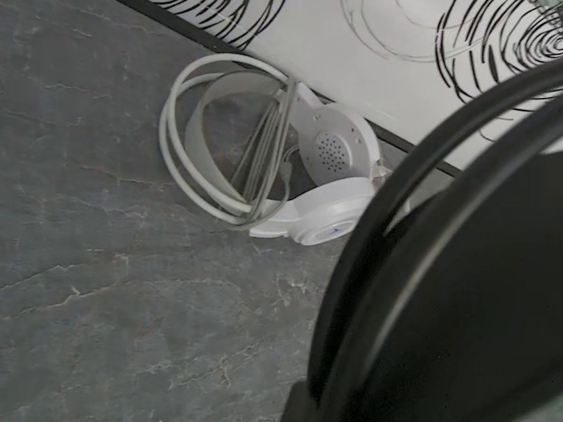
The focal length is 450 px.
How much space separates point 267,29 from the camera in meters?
0.527

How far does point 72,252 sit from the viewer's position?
355 millimetres

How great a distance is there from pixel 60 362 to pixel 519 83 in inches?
13.26

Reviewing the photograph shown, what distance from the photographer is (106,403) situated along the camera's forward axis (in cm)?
34.0

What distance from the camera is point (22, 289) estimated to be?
0.332 metres

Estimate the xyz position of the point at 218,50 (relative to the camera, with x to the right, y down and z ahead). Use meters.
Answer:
(-0.072, -0.177, 0.510)

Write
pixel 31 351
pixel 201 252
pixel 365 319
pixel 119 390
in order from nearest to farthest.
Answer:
pixel 365 319, pixel 31 351, pixel 119 390, pixel 201 252

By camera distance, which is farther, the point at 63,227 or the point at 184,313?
the point at 184,313

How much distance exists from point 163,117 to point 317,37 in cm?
22.3

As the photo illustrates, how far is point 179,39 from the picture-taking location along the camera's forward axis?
18.56 inches

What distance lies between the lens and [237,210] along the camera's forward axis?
0.416 m

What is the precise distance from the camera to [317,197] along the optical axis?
1.318 ft

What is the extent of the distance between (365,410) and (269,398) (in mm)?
360

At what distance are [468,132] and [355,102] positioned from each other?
1.861 feet

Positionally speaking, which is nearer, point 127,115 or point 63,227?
point 63,227

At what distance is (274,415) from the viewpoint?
40.7cm

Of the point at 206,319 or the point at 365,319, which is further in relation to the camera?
the point at 206,319

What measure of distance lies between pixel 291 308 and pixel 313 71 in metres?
0.294

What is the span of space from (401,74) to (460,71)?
0.264 feet

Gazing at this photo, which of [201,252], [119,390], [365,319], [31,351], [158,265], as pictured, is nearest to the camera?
[365,319]

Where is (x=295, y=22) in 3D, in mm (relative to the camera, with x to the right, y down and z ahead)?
(17, -214, 515)

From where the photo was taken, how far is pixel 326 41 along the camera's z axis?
538 millimetres

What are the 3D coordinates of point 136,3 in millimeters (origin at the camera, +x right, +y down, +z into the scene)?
(-156, -214, 480)
